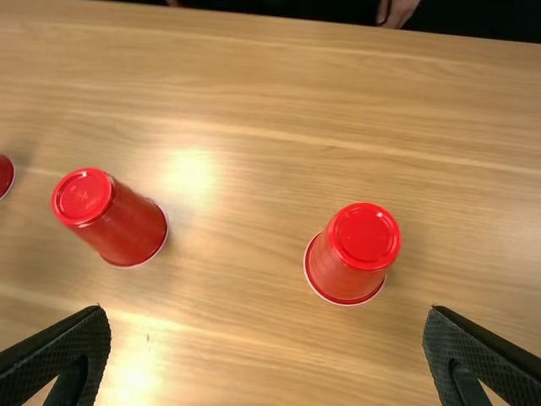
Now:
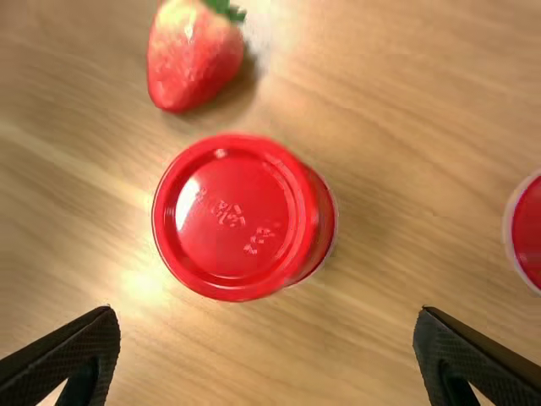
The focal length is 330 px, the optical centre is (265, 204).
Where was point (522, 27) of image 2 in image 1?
[284, 171]
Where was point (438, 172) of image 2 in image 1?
[262, 251]
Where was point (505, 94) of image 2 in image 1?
[285, 203]
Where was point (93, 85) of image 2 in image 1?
[60, 250]
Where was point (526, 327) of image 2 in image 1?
[329, 324]
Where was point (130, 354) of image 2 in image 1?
out of view
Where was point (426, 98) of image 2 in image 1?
[247, 214]
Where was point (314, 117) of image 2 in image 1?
[191, 238]
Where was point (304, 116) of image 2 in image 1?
[185, 239]
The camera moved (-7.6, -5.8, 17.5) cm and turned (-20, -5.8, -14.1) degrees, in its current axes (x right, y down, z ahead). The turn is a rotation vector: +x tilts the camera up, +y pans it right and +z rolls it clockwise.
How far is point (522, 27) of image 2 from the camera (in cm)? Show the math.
Same point in image 1: (284, 171)
Lens distortion: small
Without the rotation = (284, 171) rotated by (20, 5.8, 14.1) degrees = (345, 56)
Parallax in x = 345 - 522 = -177 px
Pixels from centre = 345 - 265 = 80 px
Depth = (focal length * move right - pixels from centre * move ahead) / parallax = (330 * (-7.6) - 80 * 17.5) / (-177) = (-2508 - 1400) / (-177) = -3908 / (-177) = 22.1 cm
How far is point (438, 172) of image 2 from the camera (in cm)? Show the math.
Same point in image 1: (262, 251)
Lens distortion: small
Without the rotation = (262, 251) rotated by (20, 5.8, 14.1) degrees = (299, 138)
Parallax in x = 299 - 438 = -139 px
Pixels from centre = 299 - 265 = 34 px
Depth = (focal length * move right - pixels from centre * move ahead) / parallax = (330 * (-7.6) - 34 * 17.5) / (-139) = (-2508 - 595) / (-139) = -3103 / (-139) = 22.3 cm
